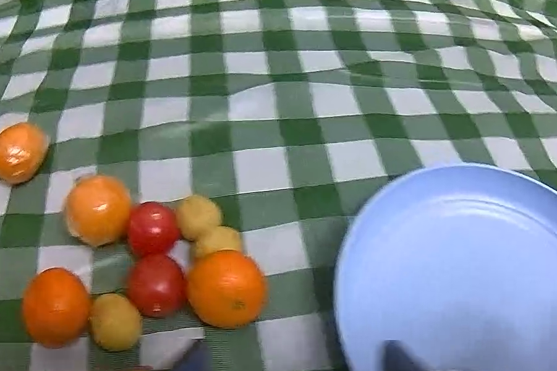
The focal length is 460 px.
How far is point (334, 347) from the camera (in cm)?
21.9
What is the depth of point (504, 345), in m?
0.224
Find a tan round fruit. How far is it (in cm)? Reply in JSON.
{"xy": [199, 214], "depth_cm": 24.0}
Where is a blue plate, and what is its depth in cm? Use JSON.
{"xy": [474, 264], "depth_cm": 25.1}
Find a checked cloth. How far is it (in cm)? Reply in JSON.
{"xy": [272, 22], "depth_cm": 36.3}
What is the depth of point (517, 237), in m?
0.263
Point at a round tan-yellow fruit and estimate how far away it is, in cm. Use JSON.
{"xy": [117, 326], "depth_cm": 19.5}
